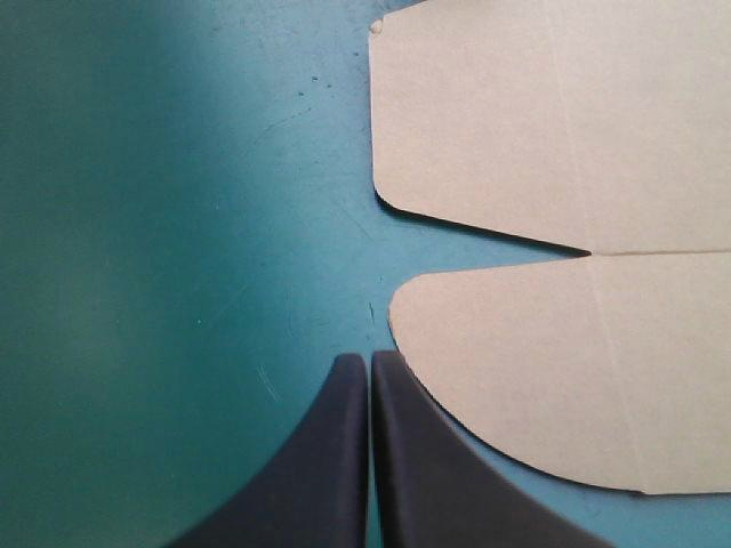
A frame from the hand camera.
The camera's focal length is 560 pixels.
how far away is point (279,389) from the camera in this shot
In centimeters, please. 24
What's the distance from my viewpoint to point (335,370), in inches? 4
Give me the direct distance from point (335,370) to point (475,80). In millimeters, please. 248
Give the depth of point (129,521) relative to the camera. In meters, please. 0.22
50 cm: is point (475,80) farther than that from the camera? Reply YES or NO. NO
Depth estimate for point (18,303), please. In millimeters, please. 269
